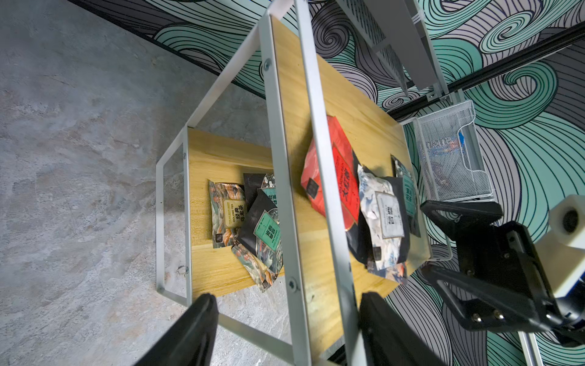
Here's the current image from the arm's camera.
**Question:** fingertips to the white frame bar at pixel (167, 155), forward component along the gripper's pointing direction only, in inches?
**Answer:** It's 10.2 in.

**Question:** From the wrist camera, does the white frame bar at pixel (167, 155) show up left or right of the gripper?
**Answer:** The white frame bar at pixel (167, 155)? left.

